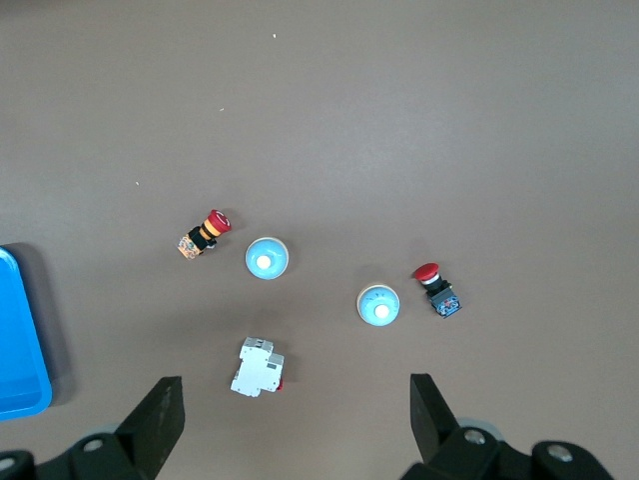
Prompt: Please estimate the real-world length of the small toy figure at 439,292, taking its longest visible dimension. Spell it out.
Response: nine centimetres

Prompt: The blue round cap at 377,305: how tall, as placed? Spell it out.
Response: four centimetres

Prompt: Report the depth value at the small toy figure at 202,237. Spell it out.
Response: fifty-six centimetres

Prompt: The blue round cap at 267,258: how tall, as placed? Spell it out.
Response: four centimetres

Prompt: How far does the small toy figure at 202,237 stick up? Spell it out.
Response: three centimetres

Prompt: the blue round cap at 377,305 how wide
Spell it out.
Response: six centimetres

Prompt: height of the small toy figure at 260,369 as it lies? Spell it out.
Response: three centimetres

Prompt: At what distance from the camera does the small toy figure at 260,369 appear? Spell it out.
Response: fifty-eight centimetres

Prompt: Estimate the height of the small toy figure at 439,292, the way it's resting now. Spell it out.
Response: three centimetres

